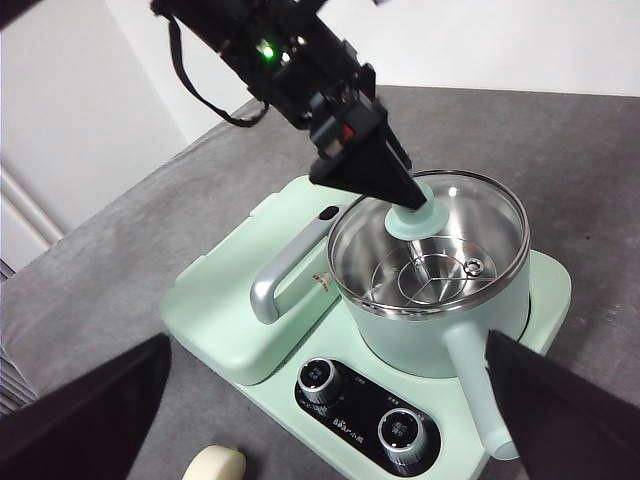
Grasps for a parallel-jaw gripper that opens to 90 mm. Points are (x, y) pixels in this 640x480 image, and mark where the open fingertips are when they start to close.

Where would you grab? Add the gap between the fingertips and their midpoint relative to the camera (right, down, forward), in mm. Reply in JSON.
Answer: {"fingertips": [[317, 349], [329, 424]], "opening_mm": 72, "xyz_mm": [-4, 124, 383]}

